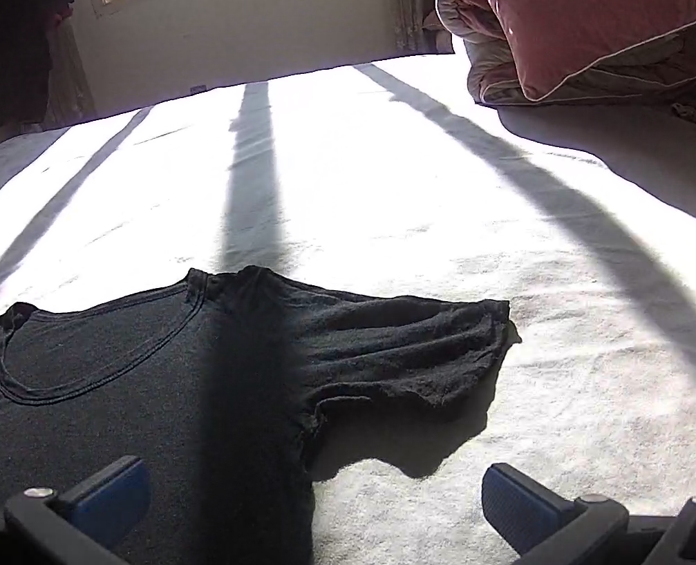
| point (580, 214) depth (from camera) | 38.4 centimeters |
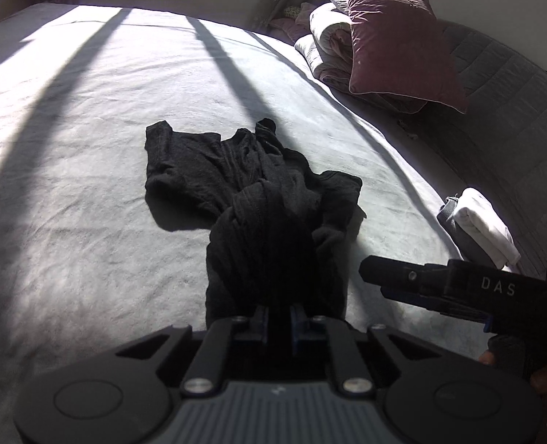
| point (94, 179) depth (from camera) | 21.3 centimeters |
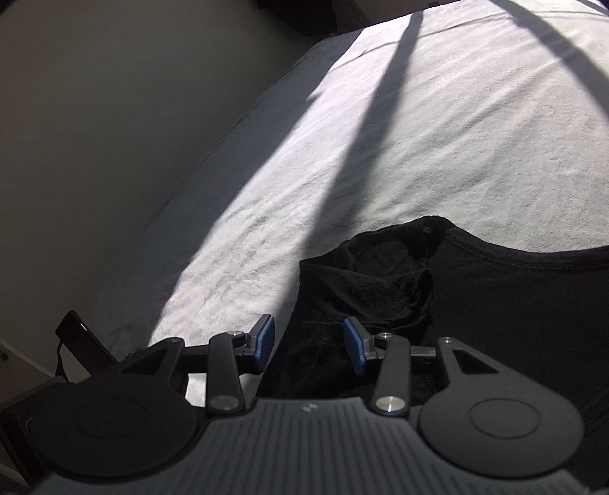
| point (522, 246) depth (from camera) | 15.5 centimeters |
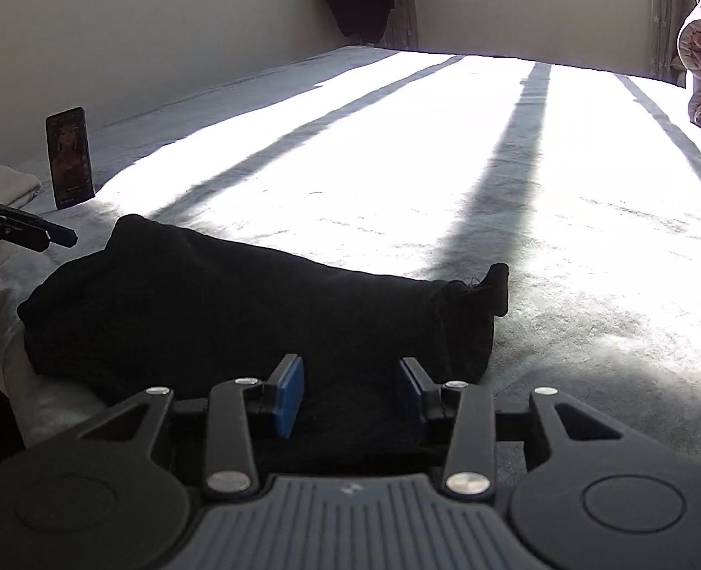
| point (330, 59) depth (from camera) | 150.7 centimeters |
